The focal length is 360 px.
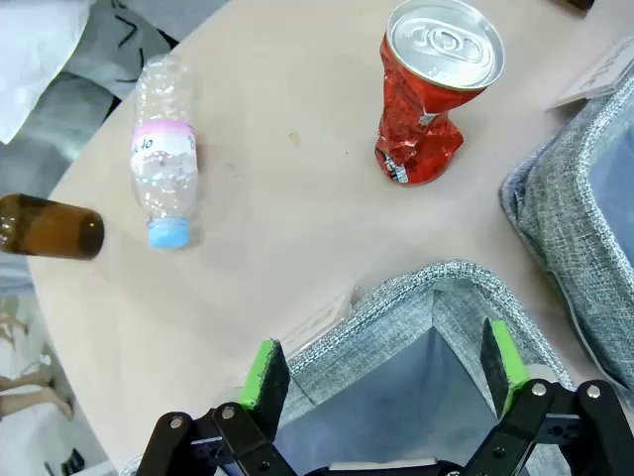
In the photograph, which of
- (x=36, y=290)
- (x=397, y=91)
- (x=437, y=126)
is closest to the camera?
(x=397, y=91)

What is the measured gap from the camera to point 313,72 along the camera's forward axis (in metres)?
0.275

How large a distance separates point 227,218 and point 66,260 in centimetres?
22.4

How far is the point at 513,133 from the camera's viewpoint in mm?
227

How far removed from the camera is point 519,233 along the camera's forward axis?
0.689 ft

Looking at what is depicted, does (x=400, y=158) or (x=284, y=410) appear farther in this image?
(x=284, y=410)

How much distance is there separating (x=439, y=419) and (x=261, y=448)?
177 mm

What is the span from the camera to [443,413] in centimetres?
21.3

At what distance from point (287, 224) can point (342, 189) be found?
4.8cm

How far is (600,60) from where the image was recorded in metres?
0.206

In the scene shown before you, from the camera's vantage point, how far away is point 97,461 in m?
1.177

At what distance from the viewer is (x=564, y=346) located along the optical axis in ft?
0.663

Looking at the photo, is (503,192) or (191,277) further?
(191,277)

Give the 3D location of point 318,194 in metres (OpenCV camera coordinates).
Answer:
(0.000, -0.036, 0.263)

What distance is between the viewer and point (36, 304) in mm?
1333

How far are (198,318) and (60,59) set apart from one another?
0.629 metres

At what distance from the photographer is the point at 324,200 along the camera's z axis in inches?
10.29

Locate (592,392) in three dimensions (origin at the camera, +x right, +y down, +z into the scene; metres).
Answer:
(0.085, 0.046, 0.080)

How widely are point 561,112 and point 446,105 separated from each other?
159 millimetres

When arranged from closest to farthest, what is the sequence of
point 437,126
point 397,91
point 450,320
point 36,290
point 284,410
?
point 397,91
point 437,126
point 450,320
point 284,410
point 36,290

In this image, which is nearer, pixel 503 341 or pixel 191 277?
pixel 503 341

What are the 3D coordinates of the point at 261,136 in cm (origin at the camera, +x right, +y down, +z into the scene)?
(-4.6, -8.7, 28.1)

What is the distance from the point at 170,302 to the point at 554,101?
35.7 centimetres
